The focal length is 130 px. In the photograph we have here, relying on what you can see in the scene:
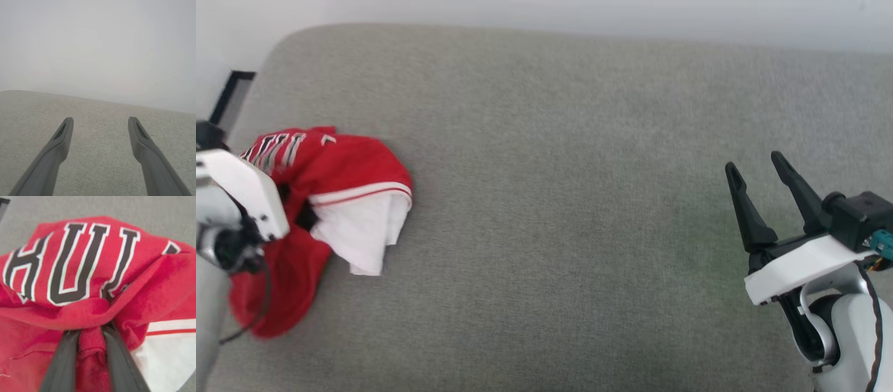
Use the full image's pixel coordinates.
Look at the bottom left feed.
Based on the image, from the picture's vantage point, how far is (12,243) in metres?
0.185

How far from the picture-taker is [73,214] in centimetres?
21.8

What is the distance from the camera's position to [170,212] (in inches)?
9.18

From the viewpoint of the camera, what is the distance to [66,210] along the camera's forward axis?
0.220 m

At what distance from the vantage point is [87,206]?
225 mm

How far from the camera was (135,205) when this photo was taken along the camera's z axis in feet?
0.762

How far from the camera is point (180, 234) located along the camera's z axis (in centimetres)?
21.9
